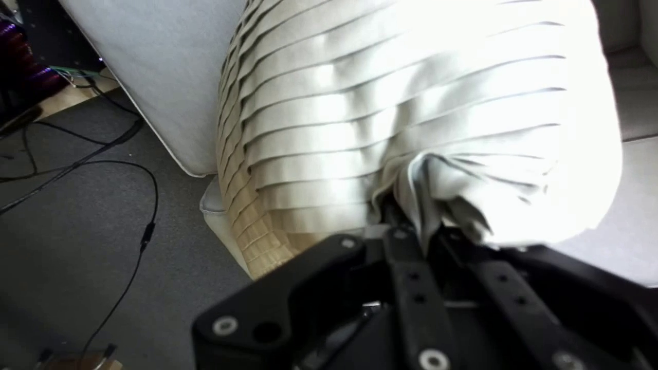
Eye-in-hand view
Q: Does the spot at pixel column 505, row 283 sit beyond the 0.21 m mark from the camera?
A: No
Q: Does the spot at pixel column 483, row 251 sit beyond the 0.2 m mark from the camera?
A: No
Q: Does the spot at pixel column 211, row 241 sit beyond the 1.8 m mark from the camera?
A: No
Q: Does the spot at pixel column 34, row 187 sit beyond the 0.7 m mark from the camera?
A: Yes
Q: Does the spot at pixel column 116, row 276 sit beyond the 0.7 m mark from the camera?
A: Yes
